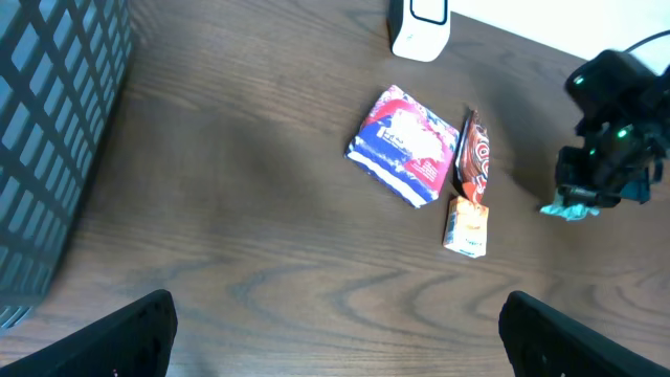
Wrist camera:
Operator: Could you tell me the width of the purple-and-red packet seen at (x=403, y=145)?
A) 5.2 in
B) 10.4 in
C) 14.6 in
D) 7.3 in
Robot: A
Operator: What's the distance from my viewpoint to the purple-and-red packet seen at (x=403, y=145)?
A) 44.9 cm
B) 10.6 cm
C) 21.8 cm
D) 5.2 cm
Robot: A
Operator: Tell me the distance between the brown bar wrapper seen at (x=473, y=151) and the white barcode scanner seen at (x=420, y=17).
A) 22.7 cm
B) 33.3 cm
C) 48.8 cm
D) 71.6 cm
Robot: A
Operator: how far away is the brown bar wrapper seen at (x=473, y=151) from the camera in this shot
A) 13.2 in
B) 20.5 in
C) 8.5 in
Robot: B
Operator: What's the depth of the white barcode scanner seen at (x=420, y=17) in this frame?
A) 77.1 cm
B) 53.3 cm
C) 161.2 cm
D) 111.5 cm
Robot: B
